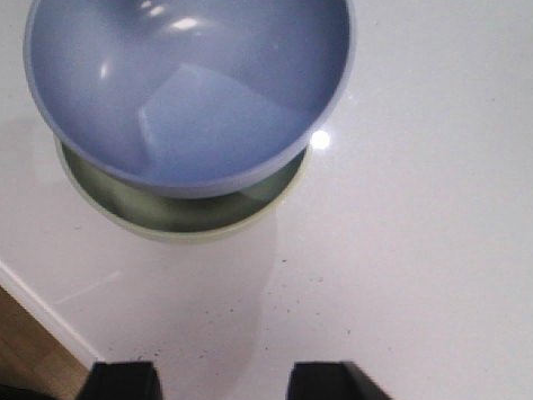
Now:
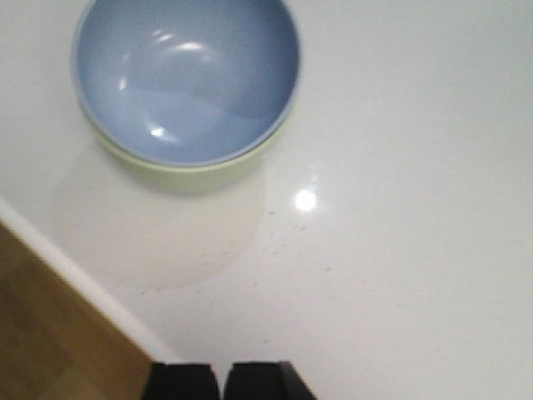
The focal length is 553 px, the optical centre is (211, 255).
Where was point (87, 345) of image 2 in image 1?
hidden
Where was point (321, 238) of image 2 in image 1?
[336, 287]
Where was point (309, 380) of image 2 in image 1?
out of view
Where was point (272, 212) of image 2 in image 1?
[281, 255]
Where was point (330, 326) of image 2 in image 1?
hidden
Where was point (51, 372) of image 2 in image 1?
hidden
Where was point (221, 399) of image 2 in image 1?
on the gripper
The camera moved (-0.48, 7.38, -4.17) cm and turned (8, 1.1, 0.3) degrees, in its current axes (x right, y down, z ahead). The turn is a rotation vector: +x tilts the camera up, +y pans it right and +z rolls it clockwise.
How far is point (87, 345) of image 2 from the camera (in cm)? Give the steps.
In image 1: hidden, so can't triangulate
Depth ≈ 122.9 cm
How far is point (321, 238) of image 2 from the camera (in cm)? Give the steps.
In image 1: (336, 287)
Lens distortion: small
With the camera's turn undone = (336, 287) rotated by (-8, -1.1, -0.3) degrees = (327, 365)
Parallax in y = 365 - 238 = 127 px
Pixels from centre = 365 - 255 = 110 px
Depth = (focal length × move down - pixels from centre × move ahead) / parallax = (553 × 7.38 - 110 × (-4.17)) / 127 = (4081.14 - (-458.7)) / 127 = 4539.84 / 127 = 35.7 cm
